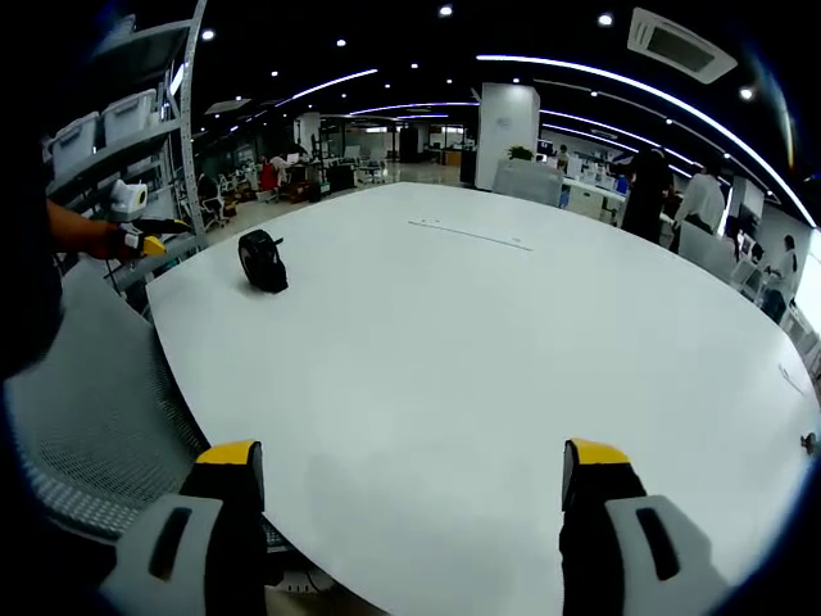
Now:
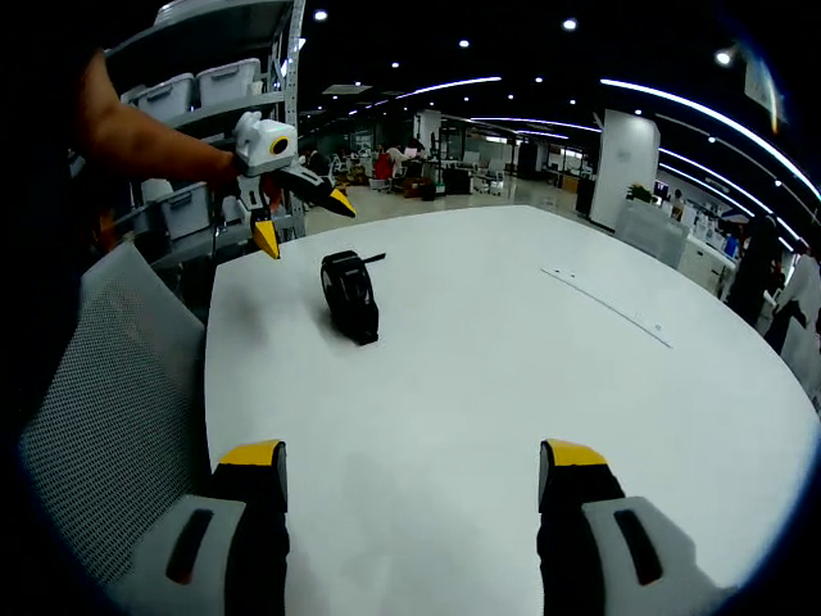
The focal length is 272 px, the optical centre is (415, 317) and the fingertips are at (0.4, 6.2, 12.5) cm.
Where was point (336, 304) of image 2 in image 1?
[254, 268]
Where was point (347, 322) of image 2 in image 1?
[262, 280]
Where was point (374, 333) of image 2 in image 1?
[285, 281]
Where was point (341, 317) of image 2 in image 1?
[258, 277]
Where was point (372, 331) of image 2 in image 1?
[283, 280]
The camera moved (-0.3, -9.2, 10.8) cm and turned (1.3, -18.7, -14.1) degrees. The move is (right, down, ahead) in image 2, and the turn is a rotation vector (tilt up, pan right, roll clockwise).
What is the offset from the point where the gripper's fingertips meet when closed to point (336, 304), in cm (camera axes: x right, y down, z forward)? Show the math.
In image 1: (254, 268)
Lens distortion: too large to triangulate
Estimated depth: about 31.0 cm
Right of the camera: about -9.3 cm
Down from the camera: about -1.5 cm
From the fingertips = (right, down, depth) - fingertips = (-9.3, -1.5, 31.0) - (0.4, 6.2, 12.5) = (-9.7, -7.7, 18.5) cm
Between the fingers? no
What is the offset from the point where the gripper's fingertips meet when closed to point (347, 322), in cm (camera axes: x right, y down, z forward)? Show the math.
In image 1: (262, 280)
Lens distortion: too large to triangulate
Estimated depth: about 30.3 cm
Right of the camera: about -7.8 cm
Down from the camera: about 0.6 cm
From the fingertips = (right, down, depth) - fingertips = (-7.8, 0.6, 30.3) - (0.4, 6.2, 12.5) = (-8.2, -5.6, 17.8) cm
Between the fingers? no
